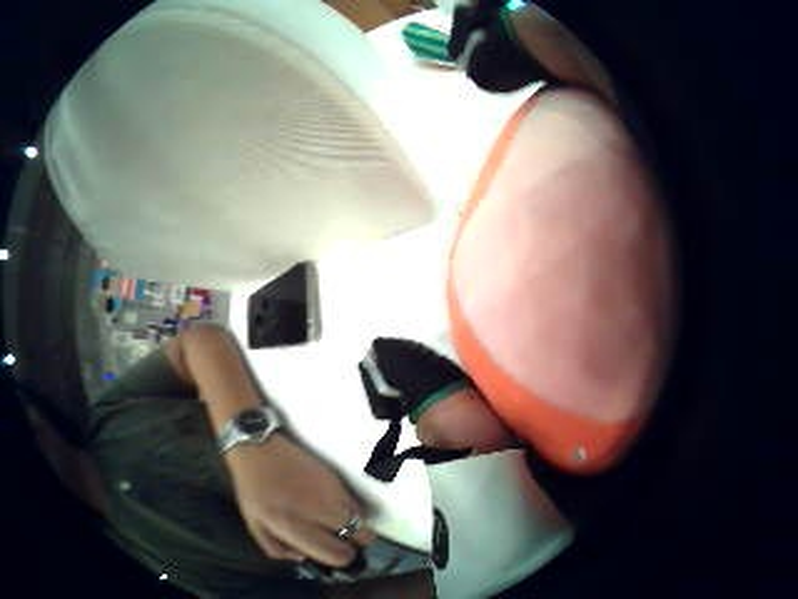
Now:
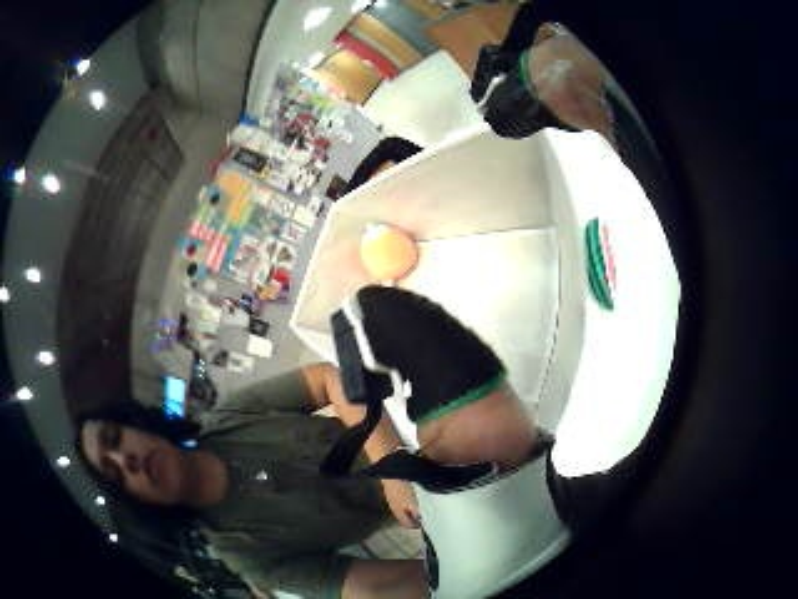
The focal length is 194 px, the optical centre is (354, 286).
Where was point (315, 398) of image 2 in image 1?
[182, 369]
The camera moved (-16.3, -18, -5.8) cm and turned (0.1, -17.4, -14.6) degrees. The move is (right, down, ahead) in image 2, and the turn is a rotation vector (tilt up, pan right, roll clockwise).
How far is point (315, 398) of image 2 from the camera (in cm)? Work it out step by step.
Same point in image 1: (182, 369)
Lens distortion: too large to triangulate
Depth by eye ≈ 40.7 cm
